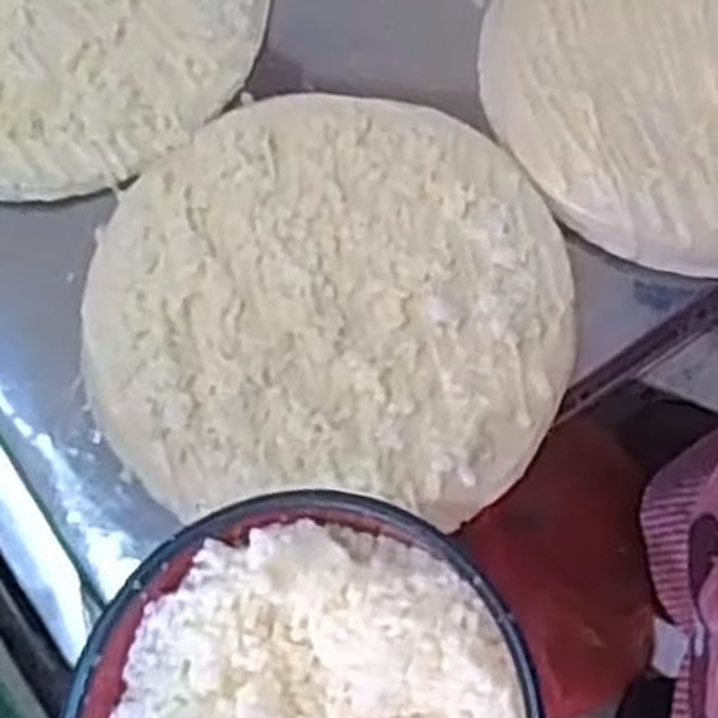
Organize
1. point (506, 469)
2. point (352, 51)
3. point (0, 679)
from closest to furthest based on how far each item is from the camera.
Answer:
point (506, 469), point (0, 679), point (352, 51)

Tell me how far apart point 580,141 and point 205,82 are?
17.2cm

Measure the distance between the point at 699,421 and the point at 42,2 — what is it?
0.875m

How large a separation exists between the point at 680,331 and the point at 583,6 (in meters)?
0.156

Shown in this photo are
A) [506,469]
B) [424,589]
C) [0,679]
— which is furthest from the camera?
[0,679]

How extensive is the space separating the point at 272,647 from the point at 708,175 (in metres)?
0.273

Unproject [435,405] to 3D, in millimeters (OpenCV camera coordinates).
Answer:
(31, 19, 487)

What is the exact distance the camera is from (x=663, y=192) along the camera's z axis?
1.641ft

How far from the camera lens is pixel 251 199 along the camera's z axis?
1.690 ft

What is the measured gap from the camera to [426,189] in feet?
1.683

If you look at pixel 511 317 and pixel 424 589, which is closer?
pixel 424 589

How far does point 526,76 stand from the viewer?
1.725 feet

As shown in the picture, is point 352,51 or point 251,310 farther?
point 352,51

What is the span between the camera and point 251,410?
48.9 cm

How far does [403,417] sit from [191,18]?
0.684 ft

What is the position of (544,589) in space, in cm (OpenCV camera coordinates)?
(16.1, 20.0, 103.4)

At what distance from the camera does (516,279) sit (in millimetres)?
500

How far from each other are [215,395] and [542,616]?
0.613 m

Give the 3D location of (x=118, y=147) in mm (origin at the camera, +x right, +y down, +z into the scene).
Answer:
(-105, -93, 528)

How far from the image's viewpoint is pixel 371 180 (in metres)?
0.519

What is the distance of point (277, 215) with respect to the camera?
51.4cm

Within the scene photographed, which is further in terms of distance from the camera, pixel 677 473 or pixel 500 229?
pixel 677 473

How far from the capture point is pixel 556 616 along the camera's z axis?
1034mm
